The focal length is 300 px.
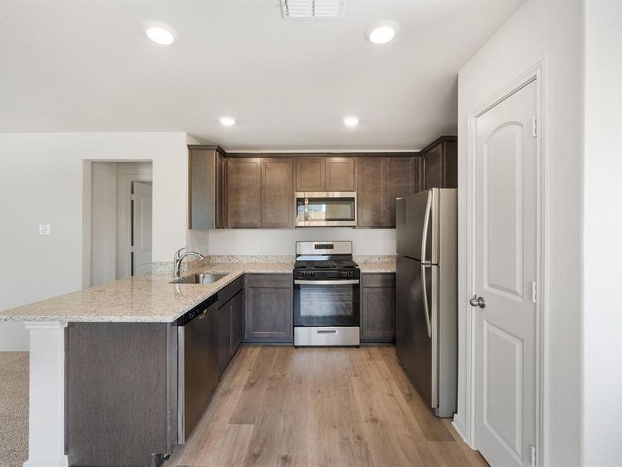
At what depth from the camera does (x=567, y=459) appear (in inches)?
45.2

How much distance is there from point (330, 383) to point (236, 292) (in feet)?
4.16

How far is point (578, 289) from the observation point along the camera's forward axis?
110 cm

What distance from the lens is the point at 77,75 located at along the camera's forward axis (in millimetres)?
2037

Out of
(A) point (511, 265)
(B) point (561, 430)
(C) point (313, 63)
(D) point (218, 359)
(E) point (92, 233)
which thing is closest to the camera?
(B) point (561, 430)

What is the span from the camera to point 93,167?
3.62 metres

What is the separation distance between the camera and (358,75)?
202cm

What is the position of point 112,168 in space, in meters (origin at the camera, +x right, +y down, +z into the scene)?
(-2.65, -0.86, 3.98)

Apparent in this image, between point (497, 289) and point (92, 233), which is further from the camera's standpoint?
point (92, 233)

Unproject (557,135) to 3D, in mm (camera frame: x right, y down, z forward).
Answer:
(979, -390, 1187)

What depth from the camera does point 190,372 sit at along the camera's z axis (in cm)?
179

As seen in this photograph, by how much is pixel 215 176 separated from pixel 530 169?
291cm

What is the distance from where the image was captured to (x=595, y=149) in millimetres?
1075

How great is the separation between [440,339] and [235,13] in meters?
2.33

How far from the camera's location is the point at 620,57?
1.08 meters

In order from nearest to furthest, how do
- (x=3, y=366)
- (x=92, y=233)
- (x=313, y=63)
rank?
1. (x=313, y=63)
2. (x=3, y=366)
3. (x=92, y=233)

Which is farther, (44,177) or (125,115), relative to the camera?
(44,177)

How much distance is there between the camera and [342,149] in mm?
3854

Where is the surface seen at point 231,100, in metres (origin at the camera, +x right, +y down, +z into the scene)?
(-0.65, -1.08, 2.44)

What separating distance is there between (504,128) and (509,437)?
5.08 feet

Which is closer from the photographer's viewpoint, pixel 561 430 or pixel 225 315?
pixel 561 430

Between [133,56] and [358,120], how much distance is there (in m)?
1.85

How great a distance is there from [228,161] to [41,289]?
2486 mm
